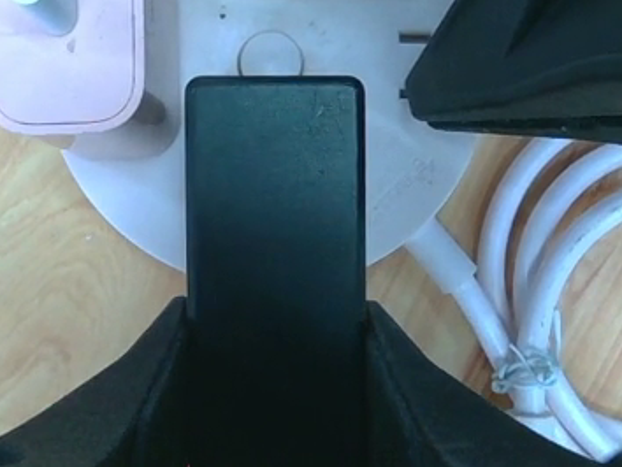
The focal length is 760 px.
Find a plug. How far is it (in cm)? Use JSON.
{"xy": [271, 230], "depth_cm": 12.4}
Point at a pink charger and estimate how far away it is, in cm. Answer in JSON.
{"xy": [60, 7], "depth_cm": 11.9}
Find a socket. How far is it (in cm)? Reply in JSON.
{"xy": [339, 20], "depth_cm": 17.1}
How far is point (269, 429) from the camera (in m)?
0.12
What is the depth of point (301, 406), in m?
0.12
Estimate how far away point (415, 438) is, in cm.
8.4
